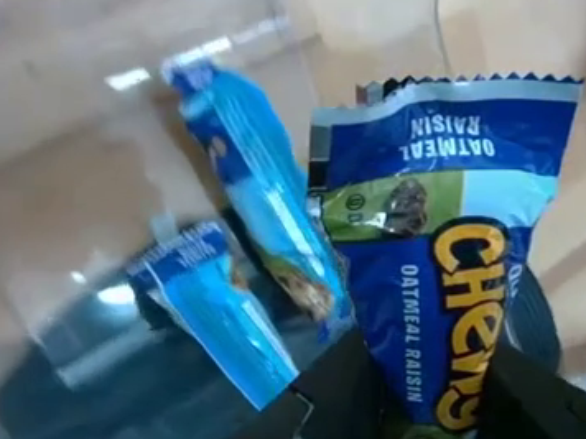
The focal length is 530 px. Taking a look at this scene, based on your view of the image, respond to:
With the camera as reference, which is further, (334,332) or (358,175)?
(334,332)

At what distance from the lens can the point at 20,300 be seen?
21.5 cm

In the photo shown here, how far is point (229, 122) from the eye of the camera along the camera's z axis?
0.21m

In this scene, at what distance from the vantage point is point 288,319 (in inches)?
9.33

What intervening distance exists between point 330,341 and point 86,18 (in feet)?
0.54

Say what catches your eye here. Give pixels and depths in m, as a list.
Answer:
- blue granola bar [445,211]: 0.071 m

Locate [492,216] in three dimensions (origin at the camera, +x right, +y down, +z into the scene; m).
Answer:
(0.027, -0.001, 0.070)

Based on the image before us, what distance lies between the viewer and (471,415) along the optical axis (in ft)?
0.26

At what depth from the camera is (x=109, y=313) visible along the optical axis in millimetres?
227

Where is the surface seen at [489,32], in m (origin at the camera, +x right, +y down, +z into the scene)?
(0.112, -0.107, 0.296)

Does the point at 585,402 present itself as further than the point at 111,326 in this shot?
No

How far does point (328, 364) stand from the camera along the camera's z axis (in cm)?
8.1

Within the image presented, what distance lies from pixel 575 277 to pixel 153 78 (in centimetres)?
30.2

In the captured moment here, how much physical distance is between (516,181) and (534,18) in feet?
0.94

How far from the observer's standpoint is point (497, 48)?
0.983 feet

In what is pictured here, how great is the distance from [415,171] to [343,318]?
0.18m

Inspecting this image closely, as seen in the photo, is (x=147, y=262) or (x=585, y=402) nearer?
(x=585, y=402)

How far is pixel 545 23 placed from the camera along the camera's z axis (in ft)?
1.03
